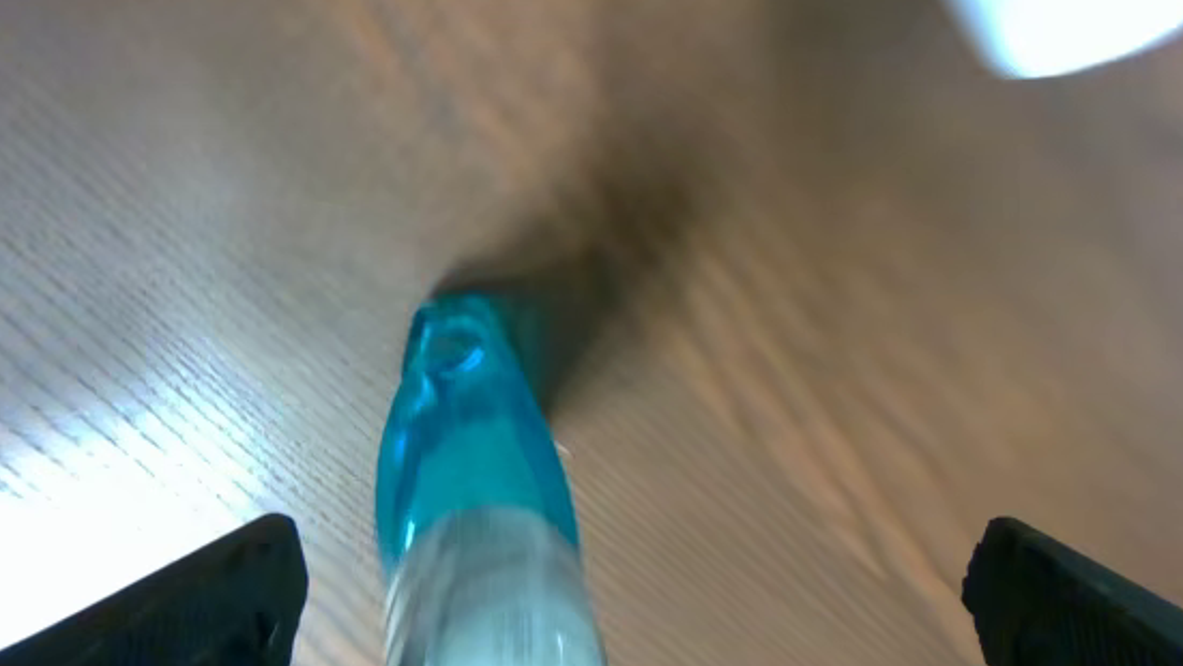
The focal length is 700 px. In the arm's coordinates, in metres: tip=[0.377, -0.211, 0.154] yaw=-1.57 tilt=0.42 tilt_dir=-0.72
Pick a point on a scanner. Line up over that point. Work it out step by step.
Scanner: pixel (1076, 3)
Where the gripper would land: (503, 343)
Gap right in the picture ≈ 0.204 m
Gap up in the picture ≈ 0.124 m
Picture right, in the arm's axes = (cos(yaw), sin(yaw)) = (cos(-1.57), sin(-1.57)) = (0.001, -1.000)
Picture up, in the arm's axes = (-sin(yaw), cos(yaw)) = (1.000, 0.001)
Move = gap right · picture right + gap up · picture up = 0.204 · (0.001, -1.000) + 0.124 · (1.000, 0.001) = (0.124, -0.204) m
Goal = tip + move = (0.377, -0.211) + (0.124, -0.204) = (0.501, -0.415) m
Length of the move = √(0.124² + (-0.204)²) = 0.239 m
Lined up to begin with (within 0.02 m)? 0.239 ≥ 0.02, so no
